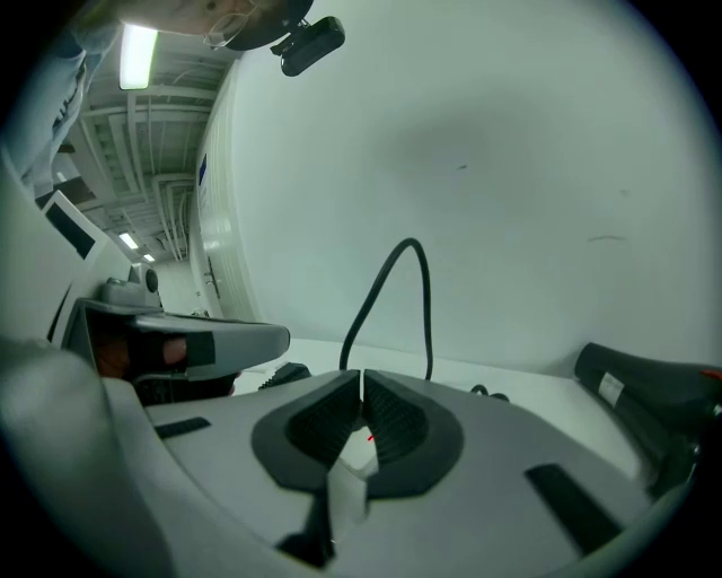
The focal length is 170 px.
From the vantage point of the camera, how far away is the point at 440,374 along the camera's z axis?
0.199 m

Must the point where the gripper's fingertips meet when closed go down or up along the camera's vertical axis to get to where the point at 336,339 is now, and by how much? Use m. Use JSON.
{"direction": "down", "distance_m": 0.054}

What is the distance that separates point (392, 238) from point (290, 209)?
0.218m

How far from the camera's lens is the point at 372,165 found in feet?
0.618

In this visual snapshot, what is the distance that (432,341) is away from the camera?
0.216m

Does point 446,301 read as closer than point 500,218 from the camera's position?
No

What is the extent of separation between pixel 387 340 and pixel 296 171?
335 millimetres

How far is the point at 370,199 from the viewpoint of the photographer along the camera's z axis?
206mm

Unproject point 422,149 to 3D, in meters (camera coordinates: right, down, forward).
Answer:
(0.066, -0.150, 0.151)

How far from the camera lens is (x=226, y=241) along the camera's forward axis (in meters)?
0.595

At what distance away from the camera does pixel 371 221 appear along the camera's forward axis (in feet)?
0.705

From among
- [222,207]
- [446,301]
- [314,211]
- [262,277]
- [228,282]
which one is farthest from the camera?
[228,282]

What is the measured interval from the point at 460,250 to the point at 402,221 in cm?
7.4

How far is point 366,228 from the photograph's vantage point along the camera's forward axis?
0.223m

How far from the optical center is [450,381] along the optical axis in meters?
0.187

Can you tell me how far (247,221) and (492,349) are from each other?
0.614 m

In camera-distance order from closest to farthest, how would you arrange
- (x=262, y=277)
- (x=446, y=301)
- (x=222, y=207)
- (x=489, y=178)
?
(x=489, y=178) → (x=446, y=301) → (x=262, y=277) → (x=222, y=207)

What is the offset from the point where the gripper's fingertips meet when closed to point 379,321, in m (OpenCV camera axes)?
(0.034, 0.000, 0.150)

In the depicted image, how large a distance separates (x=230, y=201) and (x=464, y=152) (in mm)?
684

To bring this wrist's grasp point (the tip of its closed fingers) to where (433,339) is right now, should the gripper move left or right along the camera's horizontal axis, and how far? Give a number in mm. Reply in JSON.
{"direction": "right", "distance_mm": 103}

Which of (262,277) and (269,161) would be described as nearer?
(269,161)

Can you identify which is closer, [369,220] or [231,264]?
[369,220]

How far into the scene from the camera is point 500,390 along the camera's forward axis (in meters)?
0.147

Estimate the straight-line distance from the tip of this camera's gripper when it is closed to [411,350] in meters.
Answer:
0.161

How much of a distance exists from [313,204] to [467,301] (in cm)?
26.9

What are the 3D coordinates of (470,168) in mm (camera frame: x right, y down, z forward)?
(108, -117, 133)

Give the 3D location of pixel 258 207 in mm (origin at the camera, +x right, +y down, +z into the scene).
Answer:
(-260, -200, 368)
